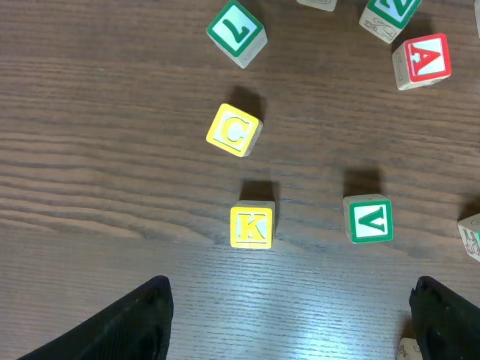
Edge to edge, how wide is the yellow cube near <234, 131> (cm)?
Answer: 3 cm
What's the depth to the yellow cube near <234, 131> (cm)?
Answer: 23 cm
